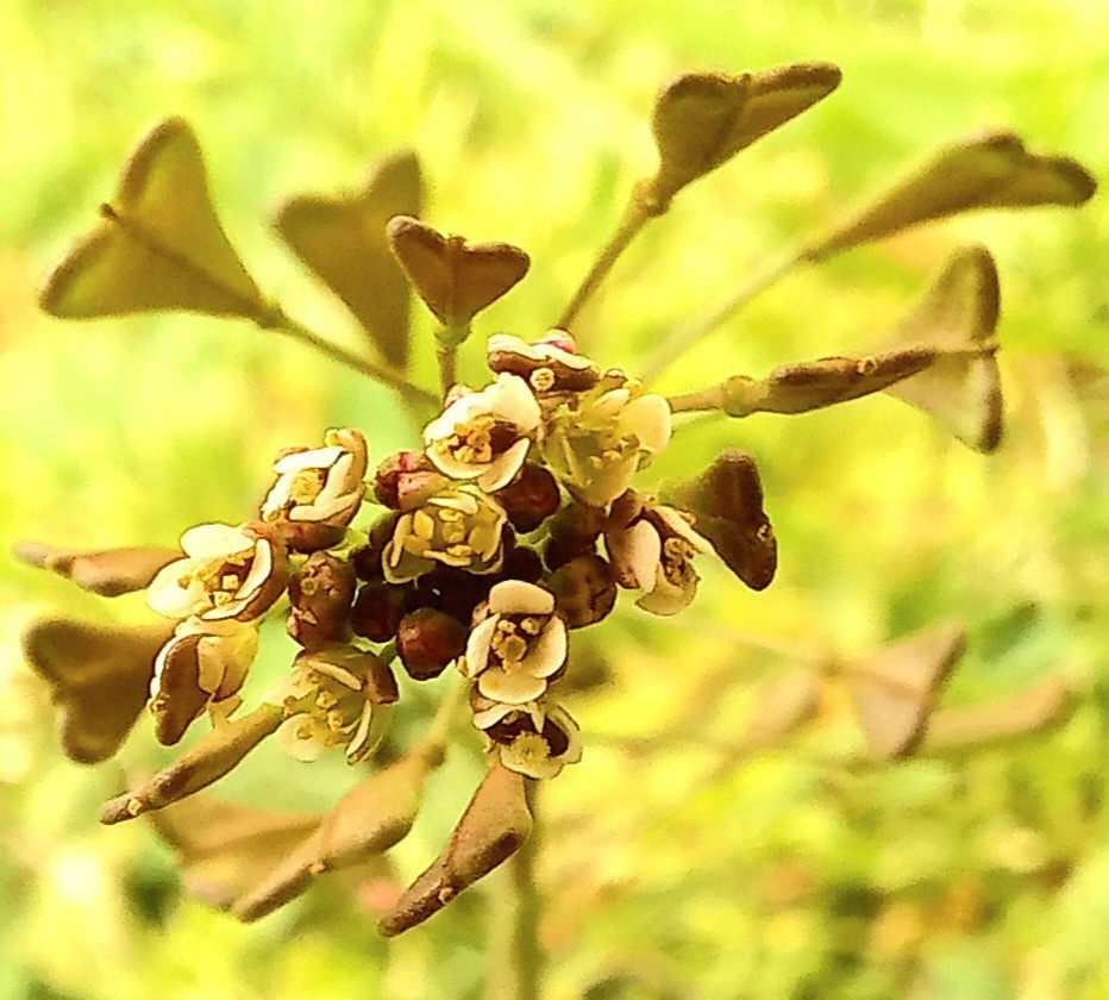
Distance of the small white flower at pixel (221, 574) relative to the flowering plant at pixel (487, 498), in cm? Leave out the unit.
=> 0.7
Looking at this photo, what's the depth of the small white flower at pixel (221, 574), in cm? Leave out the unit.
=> 5.7
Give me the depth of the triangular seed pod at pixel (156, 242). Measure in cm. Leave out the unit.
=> 6.4
